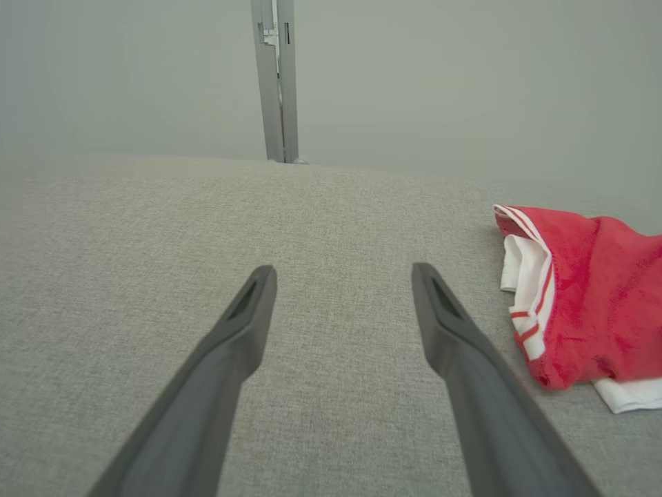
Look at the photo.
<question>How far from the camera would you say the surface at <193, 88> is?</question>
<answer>69.9 cm.</answer>
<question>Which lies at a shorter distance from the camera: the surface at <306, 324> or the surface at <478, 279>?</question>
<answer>The surface at <306, 324>.</answer>
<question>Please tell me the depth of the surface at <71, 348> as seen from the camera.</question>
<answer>20.0 cm.</answer>
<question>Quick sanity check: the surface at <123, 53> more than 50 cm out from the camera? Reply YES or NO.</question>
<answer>YES.</answer>
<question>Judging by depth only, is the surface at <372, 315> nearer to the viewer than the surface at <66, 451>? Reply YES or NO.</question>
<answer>NO.</answer>
